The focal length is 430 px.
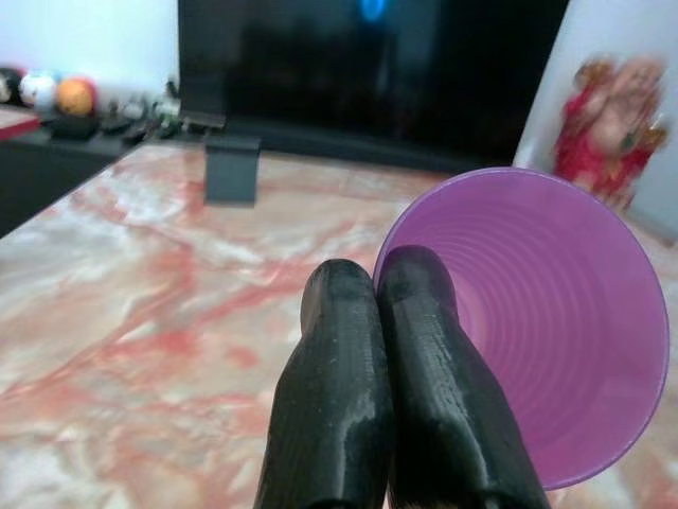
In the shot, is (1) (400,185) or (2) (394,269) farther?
(1) (400,185)

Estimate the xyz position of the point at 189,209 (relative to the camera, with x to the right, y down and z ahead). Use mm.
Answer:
(-191, -57, 548)

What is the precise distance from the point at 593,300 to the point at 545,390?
3.1cm

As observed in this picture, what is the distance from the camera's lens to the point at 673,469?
286 mm

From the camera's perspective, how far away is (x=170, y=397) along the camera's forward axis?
11.11 inches

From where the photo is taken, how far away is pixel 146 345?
1.058 ft

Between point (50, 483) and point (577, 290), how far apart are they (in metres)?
0.266

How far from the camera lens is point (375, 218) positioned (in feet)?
1.991

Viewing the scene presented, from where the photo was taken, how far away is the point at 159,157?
2.362ft

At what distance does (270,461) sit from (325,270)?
4.6cm

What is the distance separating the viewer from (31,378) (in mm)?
281

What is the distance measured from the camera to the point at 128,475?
232 millimetres

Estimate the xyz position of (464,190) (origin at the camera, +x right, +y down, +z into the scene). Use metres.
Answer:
(0.034, -0.017, 0.114)

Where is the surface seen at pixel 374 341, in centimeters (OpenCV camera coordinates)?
(0.6, 1.4, 6.8)

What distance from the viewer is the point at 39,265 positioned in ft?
1.295

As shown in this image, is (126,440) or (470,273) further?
(126,440)

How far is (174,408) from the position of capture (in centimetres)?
27.5

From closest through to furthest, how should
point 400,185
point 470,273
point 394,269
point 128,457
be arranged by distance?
point 394,269 < point 470,273 < point 128,457 < point 400,185

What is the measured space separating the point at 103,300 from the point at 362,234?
30.5 centimetres

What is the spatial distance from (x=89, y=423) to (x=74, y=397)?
0.087 feet

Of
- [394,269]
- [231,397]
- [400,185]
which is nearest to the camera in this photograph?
[394,269]

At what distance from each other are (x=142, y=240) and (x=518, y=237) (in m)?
0.424

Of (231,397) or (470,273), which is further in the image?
(231,397)
